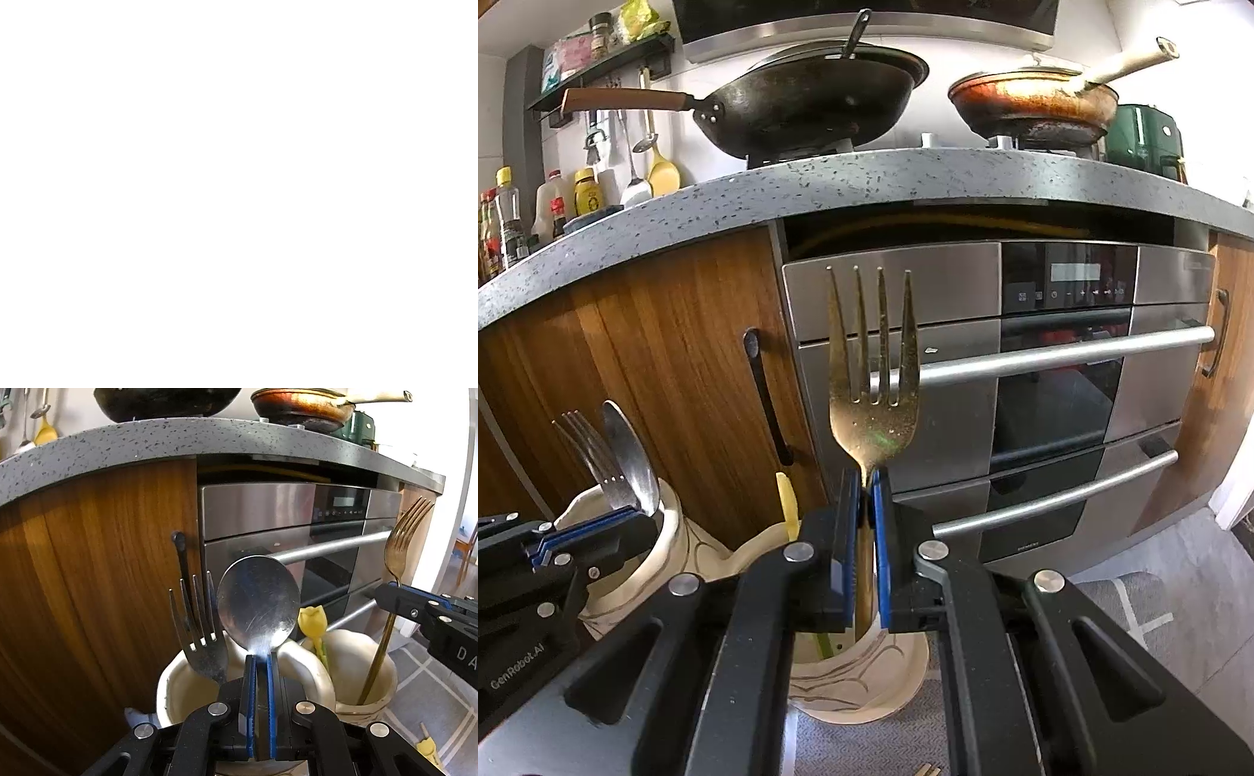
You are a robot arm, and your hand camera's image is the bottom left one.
Operator: Work out how far the silver spoon at [258, 603] is from the camera's viewpoint.
Robot: 116 millimetres
Operator: Please tell me the depth of the yellow tulip-topped utensil at [313, 623] as seen from the camera.
Robot: 168 millimetres
Operator: what depth is the silver fork at [200, 627] at
Robot: 122 millimetres
Operator: Which one is more in the foreground, the spot at [213, 618] or the spot at [179, 587]?
Robot: The spot at [213, 618]
Operator: Judge whether the spot at [261, 522] lies more than 800 millimetres away from the camera.
Robot: Nope
Operator: How far away does the spot at [400, 539] sit from the point where this was shot?
Robot: 132 millimetres
Operator: Which is the far one, the spot at [142, 582] or the spot at [308, 740]?
Robot: The spot at [142, 582]
